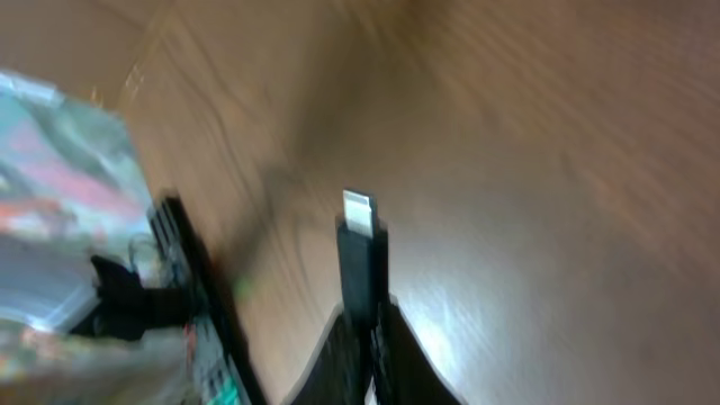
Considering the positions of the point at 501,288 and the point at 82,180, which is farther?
the point at 82,180

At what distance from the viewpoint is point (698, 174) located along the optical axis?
0.228m

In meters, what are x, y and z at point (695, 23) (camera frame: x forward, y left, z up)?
(0.241, -0.225, 0.118)

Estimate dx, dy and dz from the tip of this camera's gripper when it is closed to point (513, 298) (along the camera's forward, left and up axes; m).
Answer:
(0.185, -0.121, -0.041)

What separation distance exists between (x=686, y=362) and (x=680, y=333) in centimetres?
1.7

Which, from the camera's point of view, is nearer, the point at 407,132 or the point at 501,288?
the point at 501,288

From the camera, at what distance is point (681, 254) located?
0.746ft

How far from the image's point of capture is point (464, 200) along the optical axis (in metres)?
0.314

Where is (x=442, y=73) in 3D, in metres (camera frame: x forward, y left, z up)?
(0.345, -0.081, 0.120)

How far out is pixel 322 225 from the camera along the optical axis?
0.403 m

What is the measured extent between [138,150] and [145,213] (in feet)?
1.391

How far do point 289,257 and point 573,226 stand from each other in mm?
289

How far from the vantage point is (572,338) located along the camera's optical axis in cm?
25.4

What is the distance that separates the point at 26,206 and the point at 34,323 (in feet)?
2.402

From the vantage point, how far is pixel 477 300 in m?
0.296

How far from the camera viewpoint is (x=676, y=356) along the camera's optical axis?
22.2 centimetres

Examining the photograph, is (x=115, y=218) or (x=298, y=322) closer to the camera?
(x=298, y=322)

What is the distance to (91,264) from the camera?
37.6 centimetres

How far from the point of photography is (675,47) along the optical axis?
24.5 cm

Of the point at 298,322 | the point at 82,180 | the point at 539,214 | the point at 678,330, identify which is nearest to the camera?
the point at 678,330

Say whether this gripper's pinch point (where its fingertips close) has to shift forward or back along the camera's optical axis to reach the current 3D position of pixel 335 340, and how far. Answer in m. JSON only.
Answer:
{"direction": "back", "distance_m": 0.018}

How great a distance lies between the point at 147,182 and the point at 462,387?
2.018 ft

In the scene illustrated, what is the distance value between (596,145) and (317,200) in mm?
267

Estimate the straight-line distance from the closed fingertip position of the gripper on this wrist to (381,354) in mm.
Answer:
24

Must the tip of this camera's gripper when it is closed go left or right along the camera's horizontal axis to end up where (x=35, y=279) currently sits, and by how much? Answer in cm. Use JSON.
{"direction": "left", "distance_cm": 29.2}

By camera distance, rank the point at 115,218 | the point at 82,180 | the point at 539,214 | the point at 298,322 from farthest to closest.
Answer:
the point at 115,218 → the point at 82,180 → the point at 298,322 → the point at 539,214

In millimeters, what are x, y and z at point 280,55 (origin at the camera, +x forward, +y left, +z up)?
(491, 103, 196)
